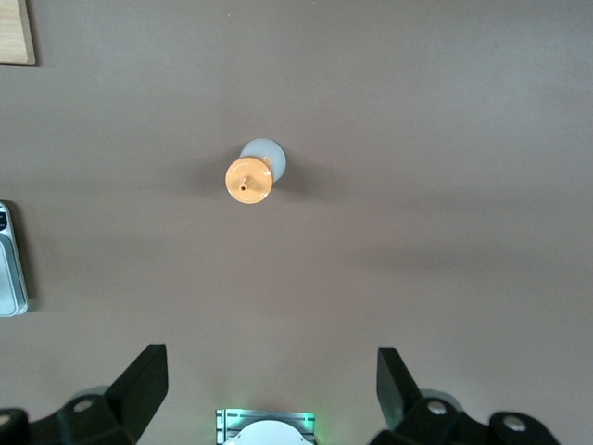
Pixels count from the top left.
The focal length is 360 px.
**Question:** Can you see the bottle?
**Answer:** Yep

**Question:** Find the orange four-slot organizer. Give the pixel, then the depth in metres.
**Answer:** I don't see an orange four-slot organizer.

